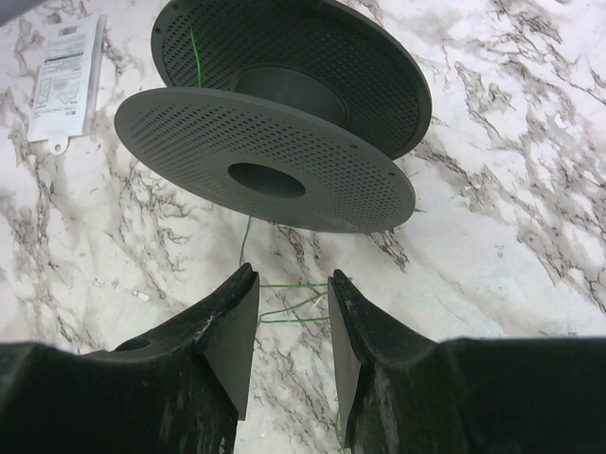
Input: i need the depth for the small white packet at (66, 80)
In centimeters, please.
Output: I'd estimate 44.4 centimeters.
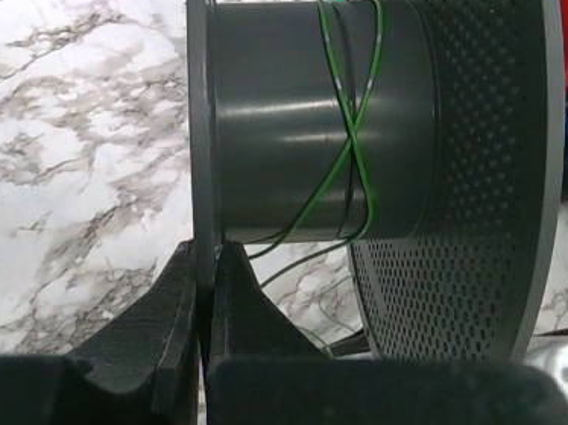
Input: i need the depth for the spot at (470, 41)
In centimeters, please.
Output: I'd estimate 14.8 centimeters.
